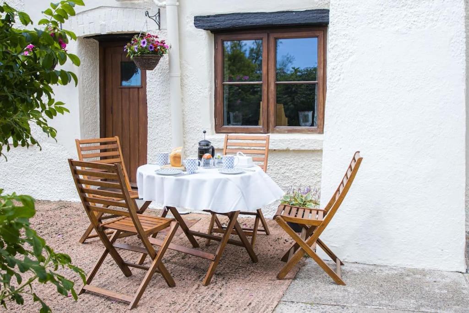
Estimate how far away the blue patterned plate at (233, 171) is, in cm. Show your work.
Edge pixels: (218, 171), (244, 171)
True span ≈ 20.6 cm
Apparent span = 244 − 218 = 26 px
Focal length ≈ 480 px
Distance from the camera = focal length × true span ÷ apparent span = 480 × 20.6 ÷ 26 = 380.3 cm
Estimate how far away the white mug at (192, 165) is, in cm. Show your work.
Edge pixels: (191, 157), (191, 174)
True span ≈ 13.4 cm
Apparent span = 174 − 157 = 17 px
Distance from the camera = focal length × true span ÷ apparent span = 480 × 13.4 ÷ 17 = 378.4 cm
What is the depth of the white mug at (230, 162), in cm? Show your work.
Edge pixels: (221, 161), (238, 161)
True span ≈ 13.3 cm
Apparent span = 238 − 221 = 17 px
Distance from the camera = focal length × true span ÷ apparent span = 480 × 13.3 ÷ 17 = 375.5 cm
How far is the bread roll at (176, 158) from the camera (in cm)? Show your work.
Edge pixels: (176, 148), (175, 167)
True span ≈ 16.1 cm
Apparent span = √((176 − 175)² + (167 − 148)²) = 19 px
Distance from the camera = focal length × true span ÷ apparent span = 480 × 16.1 ÷ 19 = 406.7 cm
